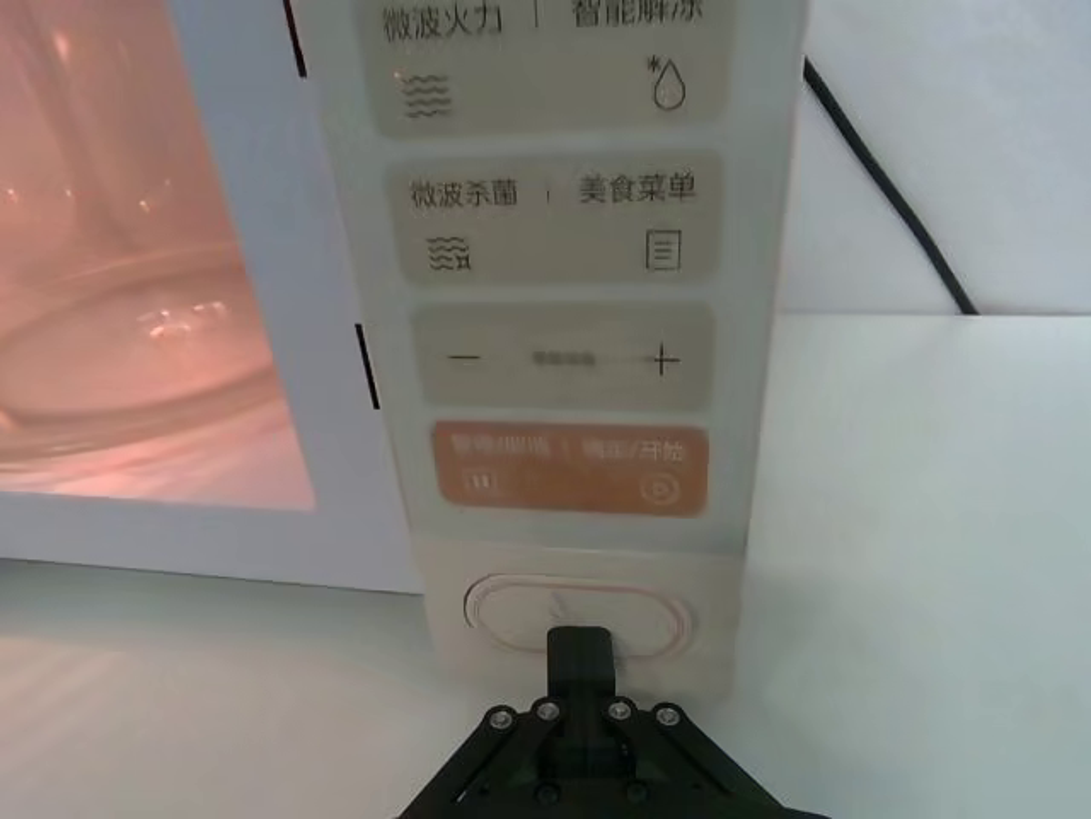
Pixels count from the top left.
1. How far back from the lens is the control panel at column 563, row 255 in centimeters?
I'd estimate 12.3 centimetres.
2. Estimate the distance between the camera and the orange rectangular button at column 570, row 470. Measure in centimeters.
I'd estimate 14.9 centimetres.
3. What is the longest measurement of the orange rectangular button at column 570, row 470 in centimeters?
Roughly 6.1 centimetres.
